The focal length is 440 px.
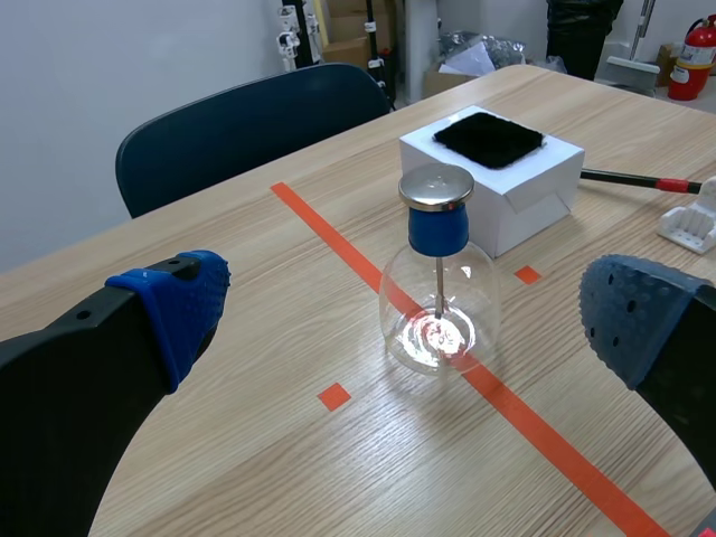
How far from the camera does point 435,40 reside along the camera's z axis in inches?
91.46

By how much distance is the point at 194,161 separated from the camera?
0.64 m

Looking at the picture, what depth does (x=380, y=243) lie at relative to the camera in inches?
18.94

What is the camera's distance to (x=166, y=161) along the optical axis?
0.62 m

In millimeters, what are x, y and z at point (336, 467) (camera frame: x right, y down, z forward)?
(-18, 134, 308)

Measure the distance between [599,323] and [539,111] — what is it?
65.5 cm

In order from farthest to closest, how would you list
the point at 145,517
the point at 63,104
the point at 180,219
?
the point at 63,104 > the point at 180,219 > the point at 145,517

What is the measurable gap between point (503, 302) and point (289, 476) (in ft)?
0.77

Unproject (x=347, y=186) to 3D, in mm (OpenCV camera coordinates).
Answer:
(-19, -117, 573)

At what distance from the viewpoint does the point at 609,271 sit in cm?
10.0

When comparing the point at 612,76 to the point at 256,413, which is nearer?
the point at 256,413

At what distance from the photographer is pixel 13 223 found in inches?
49.22

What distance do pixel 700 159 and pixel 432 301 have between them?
1.501 ft

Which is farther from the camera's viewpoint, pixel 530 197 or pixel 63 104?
pixel 63 104

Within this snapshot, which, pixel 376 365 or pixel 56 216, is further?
pixel 56 216

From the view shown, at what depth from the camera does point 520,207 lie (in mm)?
418

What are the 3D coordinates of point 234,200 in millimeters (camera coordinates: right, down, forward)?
(-167, -99, 578)

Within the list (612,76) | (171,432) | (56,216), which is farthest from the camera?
(612,76)

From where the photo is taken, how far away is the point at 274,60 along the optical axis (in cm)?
176.9

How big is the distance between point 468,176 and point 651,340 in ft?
0.66

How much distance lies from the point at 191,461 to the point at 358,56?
221.8 cm

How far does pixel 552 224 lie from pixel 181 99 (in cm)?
135.8

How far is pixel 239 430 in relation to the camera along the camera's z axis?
33.7 cm
